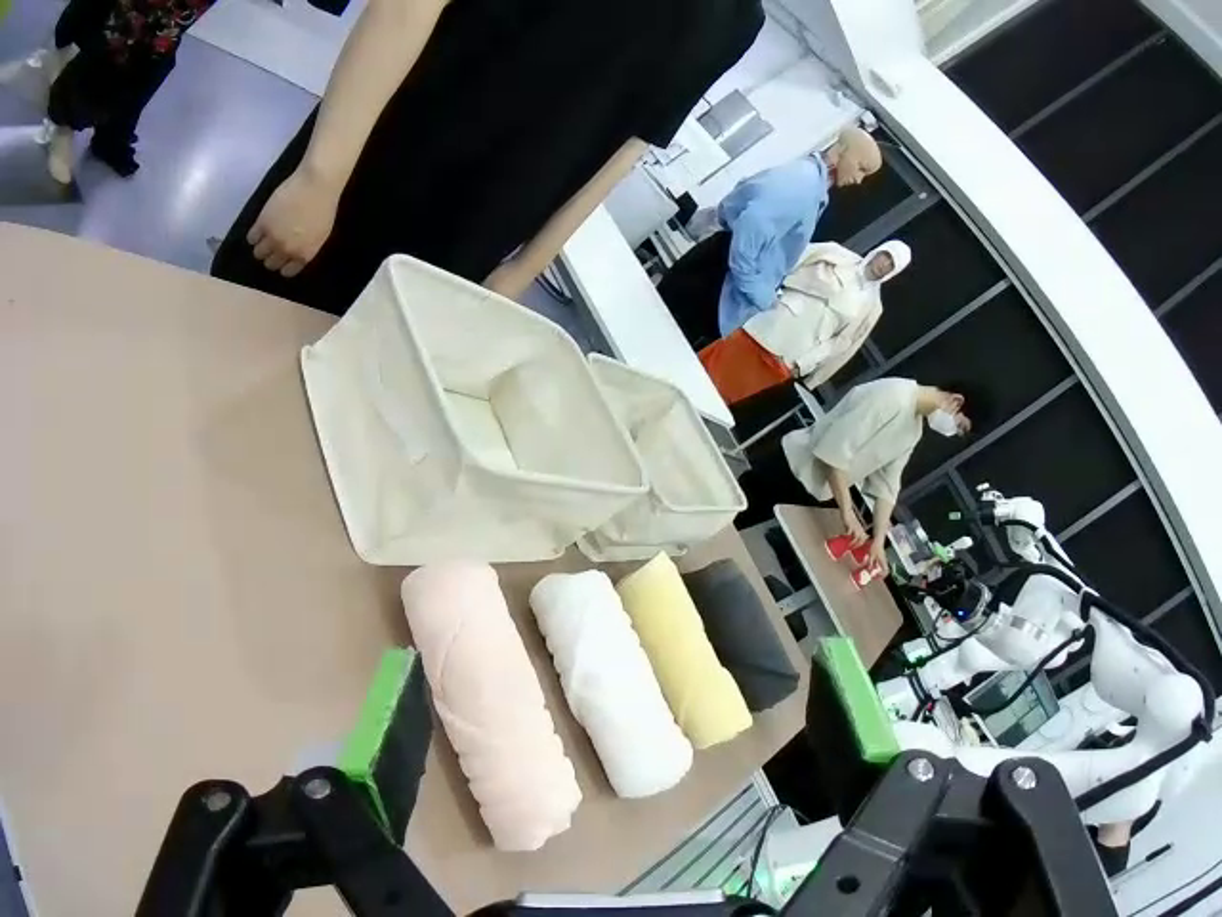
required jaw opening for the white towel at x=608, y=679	8 centimetres.
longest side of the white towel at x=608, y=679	21 centimetres.
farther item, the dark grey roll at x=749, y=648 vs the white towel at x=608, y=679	The dark grey roll.
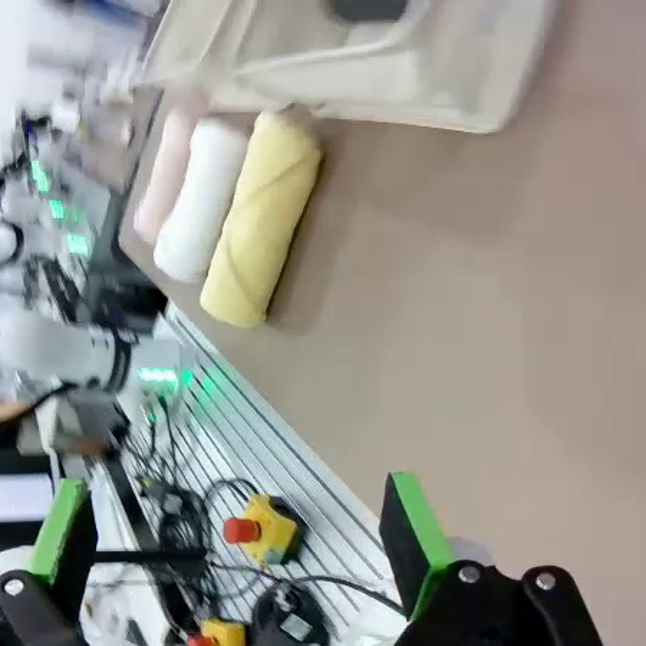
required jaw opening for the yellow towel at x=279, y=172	7 centimetres.
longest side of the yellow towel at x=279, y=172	22 centimetres.
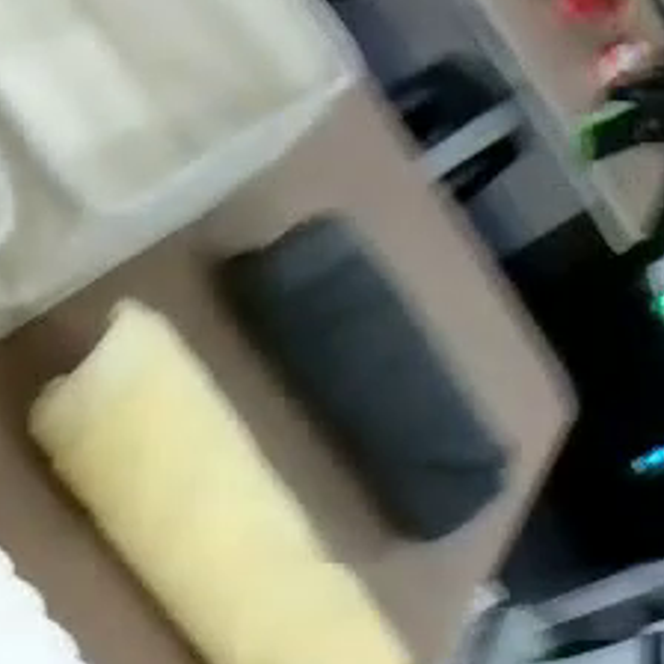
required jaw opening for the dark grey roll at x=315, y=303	8 centimetres.
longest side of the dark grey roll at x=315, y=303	20 centimetres.
